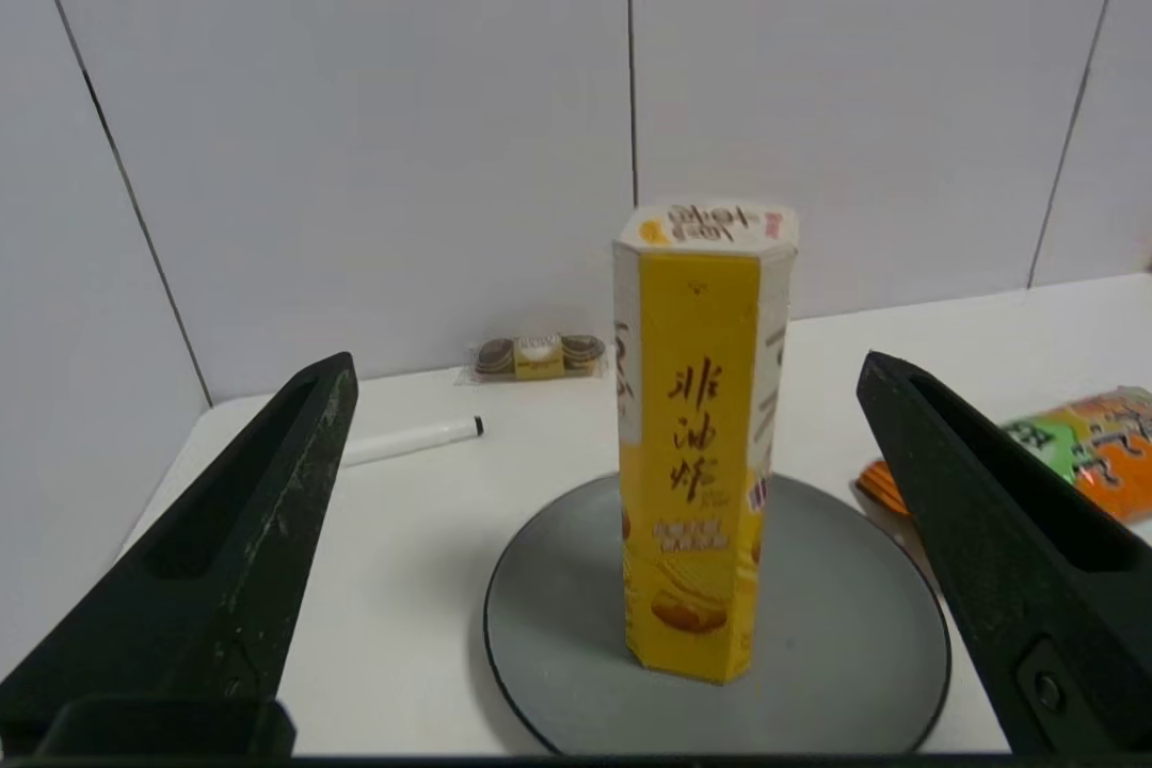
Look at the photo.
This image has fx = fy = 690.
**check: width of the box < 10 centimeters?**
yes

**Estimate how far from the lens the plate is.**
about 32.9 centimeters

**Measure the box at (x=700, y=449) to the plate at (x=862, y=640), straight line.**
about 15.9 centimeters

